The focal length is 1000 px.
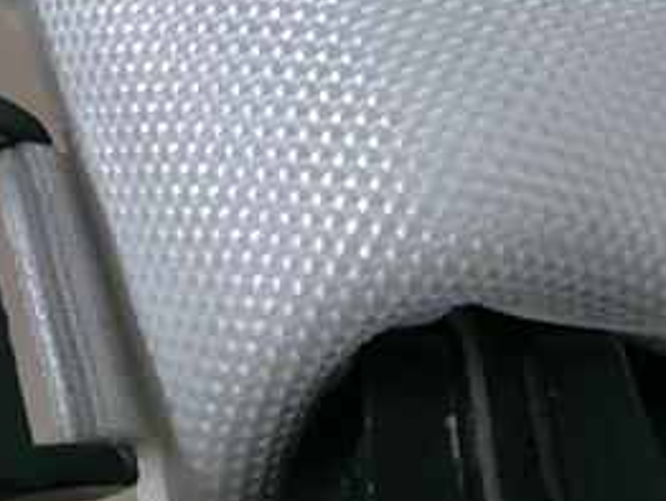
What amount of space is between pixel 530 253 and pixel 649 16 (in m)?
0.027

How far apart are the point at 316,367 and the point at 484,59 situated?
0.087ft

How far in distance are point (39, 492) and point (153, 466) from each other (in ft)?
0.051

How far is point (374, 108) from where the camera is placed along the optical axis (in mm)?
73

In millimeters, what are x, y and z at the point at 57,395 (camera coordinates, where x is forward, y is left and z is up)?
(72, 19, -10)

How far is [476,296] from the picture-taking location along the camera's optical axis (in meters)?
0.069

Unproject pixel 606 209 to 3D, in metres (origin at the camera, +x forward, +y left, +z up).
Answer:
(0.072, -0.020, 0.003)

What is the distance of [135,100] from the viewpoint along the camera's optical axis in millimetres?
83

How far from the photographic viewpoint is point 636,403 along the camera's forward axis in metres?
0.066

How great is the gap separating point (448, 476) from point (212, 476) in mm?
21

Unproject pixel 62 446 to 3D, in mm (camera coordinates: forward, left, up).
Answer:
(66, 18, -13)

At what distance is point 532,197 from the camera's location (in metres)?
0.070

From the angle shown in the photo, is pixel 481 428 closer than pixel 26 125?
Yes

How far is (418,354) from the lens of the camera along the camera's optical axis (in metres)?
0.069

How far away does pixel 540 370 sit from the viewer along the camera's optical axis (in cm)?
6.8

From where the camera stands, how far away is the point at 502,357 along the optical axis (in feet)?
0.224

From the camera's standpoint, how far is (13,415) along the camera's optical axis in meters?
0.065
